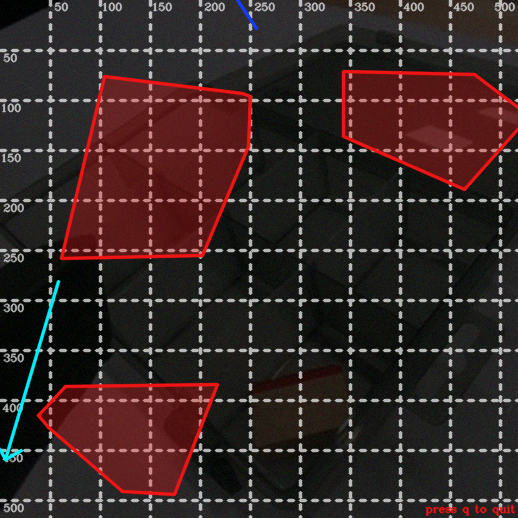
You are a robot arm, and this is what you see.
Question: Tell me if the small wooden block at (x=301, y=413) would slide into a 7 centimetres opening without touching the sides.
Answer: Yes

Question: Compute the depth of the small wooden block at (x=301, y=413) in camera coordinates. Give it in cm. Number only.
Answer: 16.4

